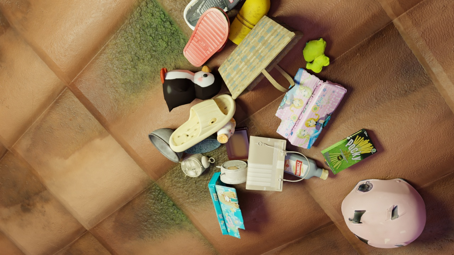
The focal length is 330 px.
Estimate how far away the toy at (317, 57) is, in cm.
94.8
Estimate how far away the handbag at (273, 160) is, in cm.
106.4
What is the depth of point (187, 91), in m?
0.966
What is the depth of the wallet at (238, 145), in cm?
114.2
